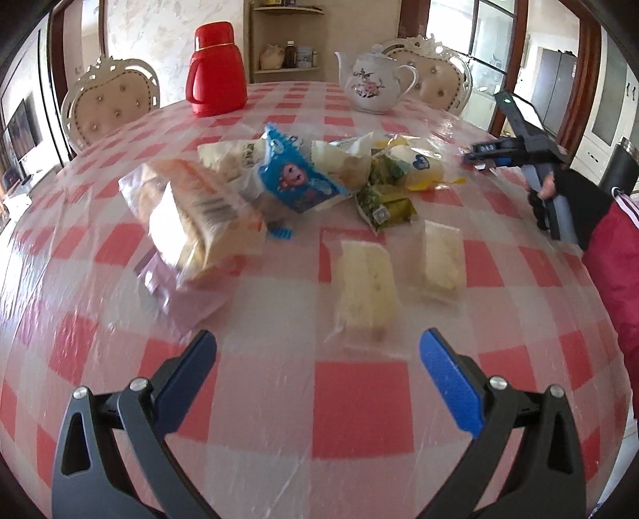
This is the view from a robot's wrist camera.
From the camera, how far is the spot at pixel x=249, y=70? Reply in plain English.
Close to 88.0 cm.
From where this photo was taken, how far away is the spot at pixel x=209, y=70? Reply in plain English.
Its depth is about 36.0 cm.
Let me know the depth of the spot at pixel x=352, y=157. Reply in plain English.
It's 19.0 cm away.
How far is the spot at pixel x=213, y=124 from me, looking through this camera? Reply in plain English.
Roughly 39.3 cm from the viewpoint.
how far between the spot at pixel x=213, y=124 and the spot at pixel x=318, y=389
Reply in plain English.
It comes to 47.9 cm.
